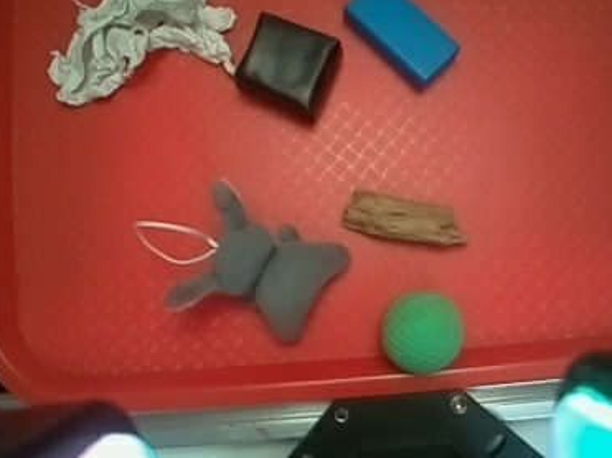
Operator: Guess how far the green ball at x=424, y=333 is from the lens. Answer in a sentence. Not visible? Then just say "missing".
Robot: The range from the camera to the green ball at x=424, y=333 is 258 mm.
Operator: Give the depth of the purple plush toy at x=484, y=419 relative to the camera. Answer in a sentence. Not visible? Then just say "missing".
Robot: missing
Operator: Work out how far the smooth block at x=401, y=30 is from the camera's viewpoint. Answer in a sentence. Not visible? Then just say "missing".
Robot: The smooth block at x=401, y=30 lies at roughly 290 mm from the camera.
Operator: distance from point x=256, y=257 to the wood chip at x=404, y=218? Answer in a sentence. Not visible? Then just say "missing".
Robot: The wood chip at x=404, y=218 lies at a distance from point x=256, y=257 of about 79 mm.
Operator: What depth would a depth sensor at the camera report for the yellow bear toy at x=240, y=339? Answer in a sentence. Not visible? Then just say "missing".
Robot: missing
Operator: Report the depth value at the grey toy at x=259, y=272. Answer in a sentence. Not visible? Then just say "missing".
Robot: By my estimate, the grey toy at x=259, y=272 is 267 mm from the camera.
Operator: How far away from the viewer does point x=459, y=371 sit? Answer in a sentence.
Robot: Point x=459, y=371 has a depth from the camera of 273 mm.
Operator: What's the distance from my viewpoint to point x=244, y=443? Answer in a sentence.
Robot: The distance between the lens and point x=244, y=443 is 293 mm.
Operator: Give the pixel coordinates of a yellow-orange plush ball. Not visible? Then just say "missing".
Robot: missing
